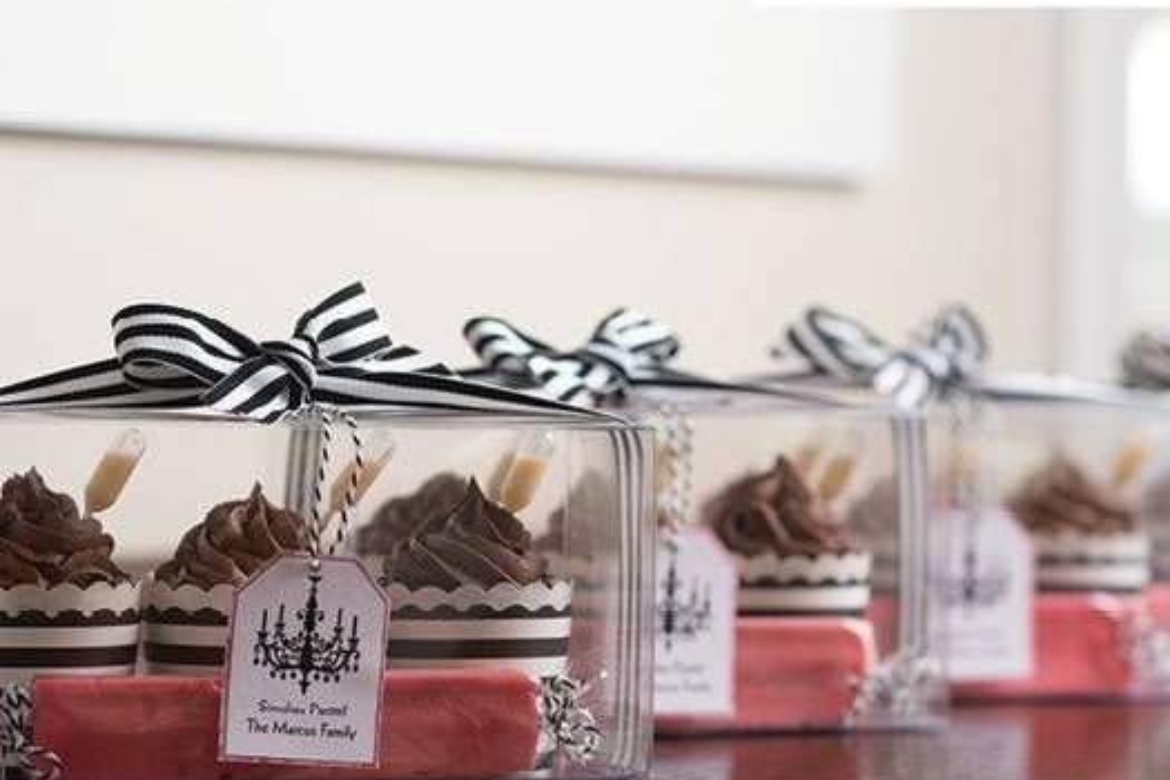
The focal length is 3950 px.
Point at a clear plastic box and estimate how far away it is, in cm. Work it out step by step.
Location: (792, 569)
Edge pixels: (761, 395), (819, 725)
Size in the image = sqrt((819 - 761)^2 + (725 - 395)^2) = 335 px
Physical size: about 11.7 cm
Depth = focal length * physical size / size in the image = 3950 * 11.7 / 335 = 138.0 cm
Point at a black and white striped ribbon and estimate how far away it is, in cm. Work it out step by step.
Location: (593, 359)
Edge pixels: (469, 342), (816, 400)
Size in the image = sqrt((816 - 469)^2 + (400 - 342)^2) = 352 px
Physical size: about 11.9 cm
Depth = focal length * physical size / size in the image = 3950 * 11.9 / 352 = 133.5 cm
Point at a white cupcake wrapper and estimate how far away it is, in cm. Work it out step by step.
Location: (482, 627)
Edge pixels: (391, 627), (569, 627)
Size in the image = 569 - 391 = 178 px
Physical size: about 5.5 cm
Depth = focal length * physical size / size in the image = 3950 * 5.5 / 178 = 122.1 cm
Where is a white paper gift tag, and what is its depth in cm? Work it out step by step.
Location: (306, 665)
Edge pixels: (290, 761), (322, 558)
Size in the image = sqrt((322 - 290)^2 + (761 - 558)^2) = 206 px
Physical size: about 6.2 cm
Depth = focal length * physical size / size in the image = 3950 * 6.2 / 206 = 118.9 cm
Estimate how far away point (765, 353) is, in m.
1.61
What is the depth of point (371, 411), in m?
1.23
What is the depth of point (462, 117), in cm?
149.6
